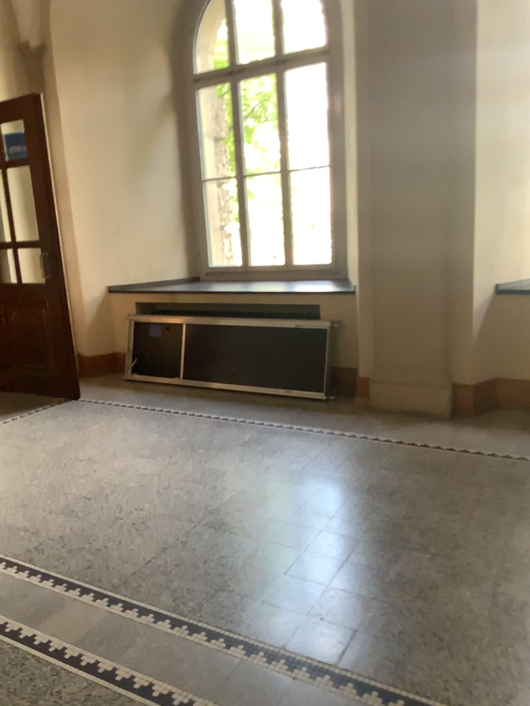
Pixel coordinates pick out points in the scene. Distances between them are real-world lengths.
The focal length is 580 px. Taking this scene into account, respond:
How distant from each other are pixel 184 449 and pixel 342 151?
254 centimetres

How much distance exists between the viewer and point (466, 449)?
12.0ft

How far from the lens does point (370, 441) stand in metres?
3.92

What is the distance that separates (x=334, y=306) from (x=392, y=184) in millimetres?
1168

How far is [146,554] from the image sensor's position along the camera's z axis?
2656mm

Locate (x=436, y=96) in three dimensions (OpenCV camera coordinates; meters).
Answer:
(1.18, -1.70, 3.97)

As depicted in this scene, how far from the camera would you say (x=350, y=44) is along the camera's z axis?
13.7ft

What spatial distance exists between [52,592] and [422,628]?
1.47 meters

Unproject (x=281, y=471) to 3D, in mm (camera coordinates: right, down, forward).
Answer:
(107, 760, 3490)

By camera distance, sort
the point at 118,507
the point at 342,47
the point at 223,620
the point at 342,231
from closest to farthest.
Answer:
the point at 223,620, the point at 118,507, the point at 342,47, the point at 342,231

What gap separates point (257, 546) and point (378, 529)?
583mm

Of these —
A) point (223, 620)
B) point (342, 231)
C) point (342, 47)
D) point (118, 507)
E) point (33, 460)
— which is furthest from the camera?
point (342, 231)

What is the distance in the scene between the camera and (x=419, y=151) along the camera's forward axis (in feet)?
13.3

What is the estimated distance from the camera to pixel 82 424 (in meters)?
4.63

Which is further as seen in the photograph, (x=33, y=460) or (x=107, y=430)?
(x=107, y=430)

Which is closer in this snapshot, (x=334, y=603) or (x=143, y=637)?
(x=143, y=637)

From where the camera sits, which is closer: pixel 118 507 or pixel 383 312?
pixel 118 507

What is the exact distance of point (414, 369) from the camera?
438 cm

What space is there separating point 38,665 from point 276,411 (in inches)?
112

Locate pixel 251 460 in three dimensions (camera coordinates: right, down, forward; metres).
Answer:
(-0.08, 0.73, 3.68)

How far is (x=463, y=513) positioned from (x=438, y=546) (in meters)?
0.35

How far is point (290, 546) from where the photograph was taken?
8.70 feet

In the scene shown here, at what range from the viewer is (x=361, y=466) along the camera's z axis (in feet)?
11.5
